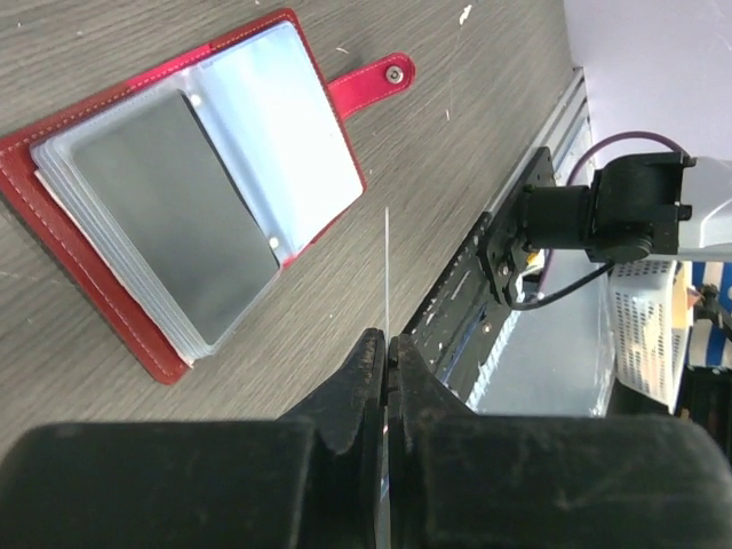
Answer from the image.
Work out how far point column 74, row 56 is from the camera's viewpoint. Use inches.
6.8 in.
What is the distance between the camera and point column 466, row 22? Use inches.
15.6 in.
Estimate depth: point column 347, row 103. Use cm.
28.1 cm.
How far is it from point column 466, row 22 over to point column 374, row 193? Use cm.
19.2 cm.
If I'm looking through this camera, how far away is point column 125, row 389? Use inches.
7.6 in.
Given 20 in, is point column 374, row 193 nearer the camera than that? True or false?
True.
